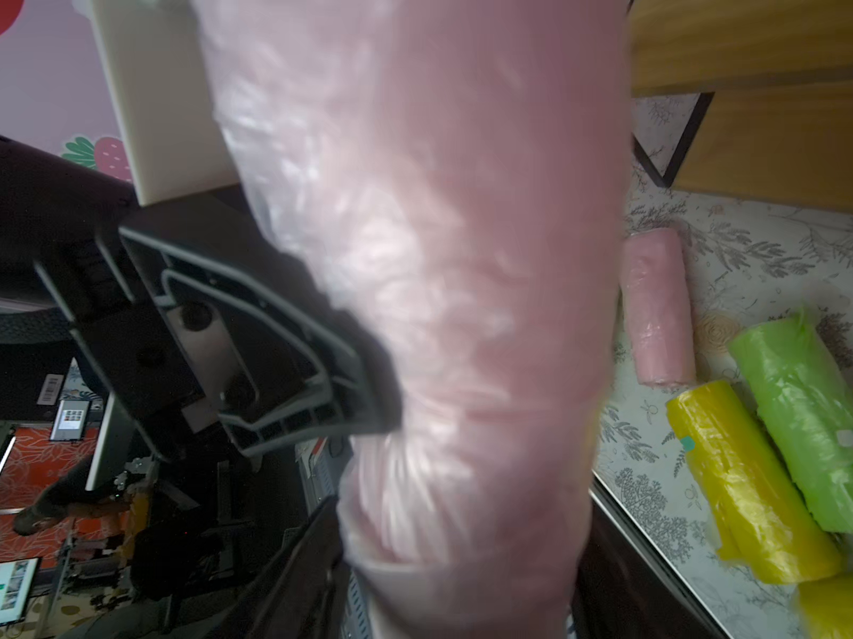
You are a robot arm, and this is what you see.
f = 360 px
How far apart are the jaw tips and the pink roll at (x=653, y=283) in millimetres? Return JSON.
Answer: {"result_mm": 323}
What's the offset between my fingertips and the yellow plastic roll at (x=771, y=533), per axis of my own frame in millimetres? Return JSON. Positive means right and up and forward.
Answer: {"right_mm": 223, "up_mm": -155, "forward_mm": 101}
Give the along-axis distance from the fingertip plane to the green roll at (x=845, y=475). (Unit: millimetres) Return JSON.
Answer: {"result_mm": 103}
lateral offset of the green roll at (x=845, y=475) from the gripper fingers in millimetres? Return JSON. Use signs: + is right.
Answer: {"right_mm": 253}
